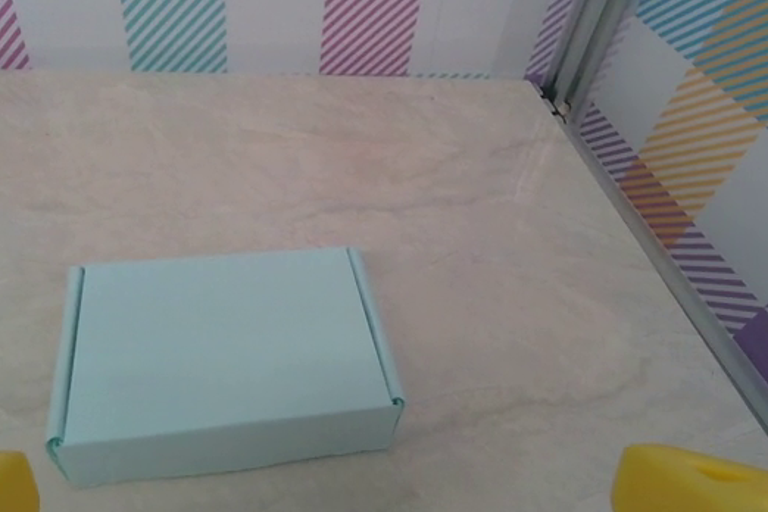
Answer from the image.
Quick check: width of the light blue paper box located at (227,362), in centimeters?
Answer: 10.7 cm
